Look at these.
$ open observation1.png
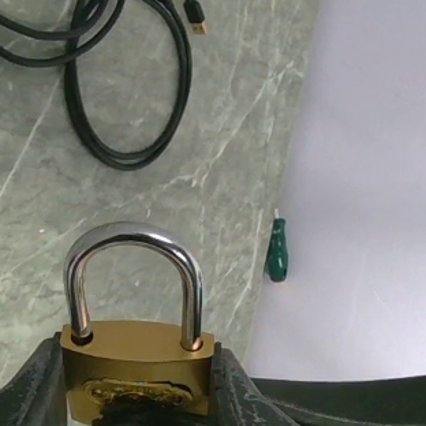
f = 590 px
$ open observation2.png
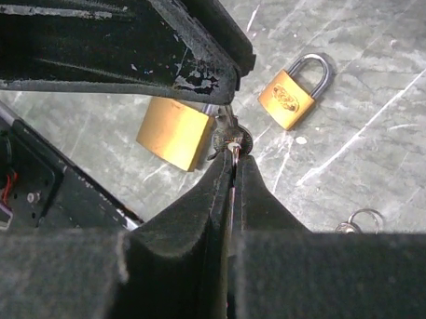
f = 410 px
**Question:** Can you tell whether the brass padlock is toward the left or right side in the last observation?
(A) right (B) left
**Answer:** A

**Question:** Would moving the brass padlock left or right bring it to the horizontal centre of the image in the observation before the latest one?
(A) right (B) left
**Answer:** A

